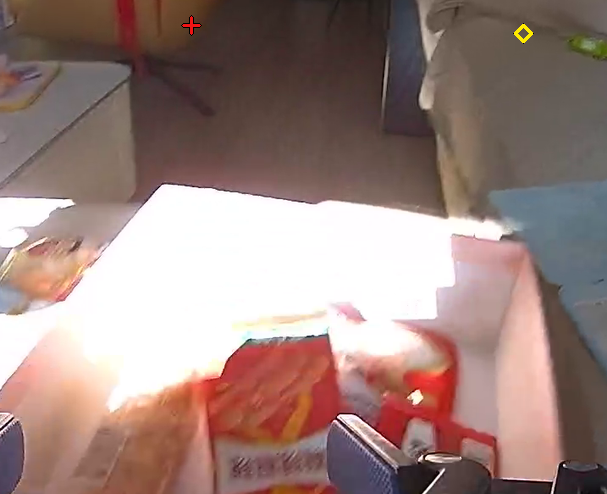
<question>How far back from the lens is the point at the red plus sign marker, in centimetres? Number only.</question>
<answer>180.7</answer>
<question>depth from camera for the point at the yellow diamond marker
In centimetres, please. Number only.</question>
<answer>133.7</answer>
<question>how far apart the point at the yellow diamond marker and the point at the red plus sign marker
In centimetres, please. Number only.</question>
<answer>98.1</answer>
